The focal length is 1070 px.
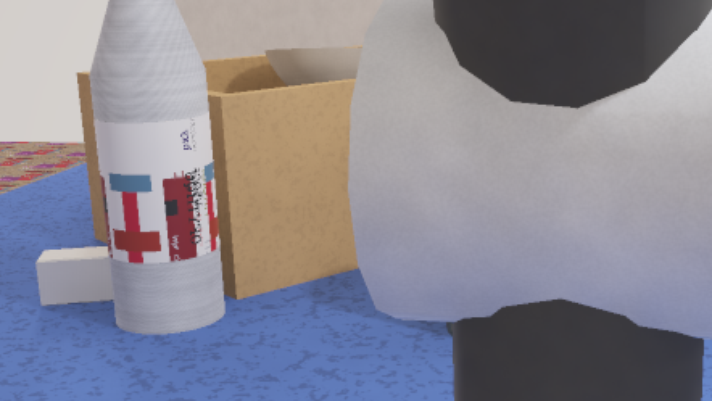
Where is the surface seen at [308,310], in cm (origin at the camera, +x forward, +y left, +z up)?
(61.5, 2.7, -6.3)

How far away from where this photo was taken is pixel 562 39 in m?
0.213

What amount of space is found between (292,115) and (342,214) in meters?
0.074

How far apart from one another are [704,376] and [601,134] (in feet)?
1.021

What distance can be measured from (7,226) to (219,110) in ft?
1.004

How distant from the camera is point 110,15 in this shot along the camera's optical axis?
22.31 inches

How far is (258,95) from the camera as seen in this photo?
62.7cm

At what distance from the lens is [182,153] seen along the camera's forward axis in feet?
1.877

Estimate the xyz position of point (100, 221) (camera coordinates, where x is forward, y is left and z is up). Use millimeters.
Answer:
(783, 181, -15)

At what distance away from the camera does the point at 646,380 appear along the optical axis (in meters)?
0.240

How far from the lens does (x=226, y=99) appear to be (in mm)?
615

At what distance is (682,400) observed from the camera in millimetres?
247

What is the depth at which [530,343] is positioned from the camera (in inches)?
9.50

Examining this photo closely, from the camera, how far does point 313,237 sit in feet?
2.184

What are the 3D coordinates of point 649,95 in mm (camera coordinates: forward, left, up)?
(215, -60, 21)
